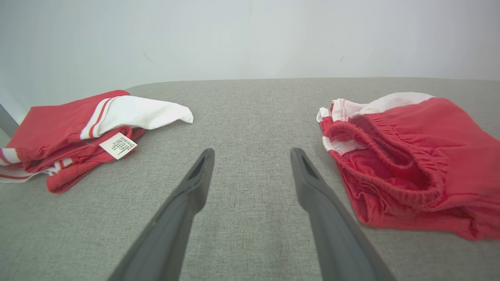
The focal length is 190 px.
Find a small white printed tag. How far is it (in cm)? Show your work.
Pixel: (118, 145)
Endpoints: (108, 153), (127, 137)
Size in pixels = √((127 - 108)² + (153 - 137)²) = 25 px
True size ≈ 2.7 cm
Distance = focal length × true size / size in pixels = 190 × 2.7 / 25 = 20.5 cm
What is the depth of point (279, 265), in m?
0.15
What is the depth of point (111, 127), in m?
0.22
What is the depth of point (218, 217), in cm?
17.2
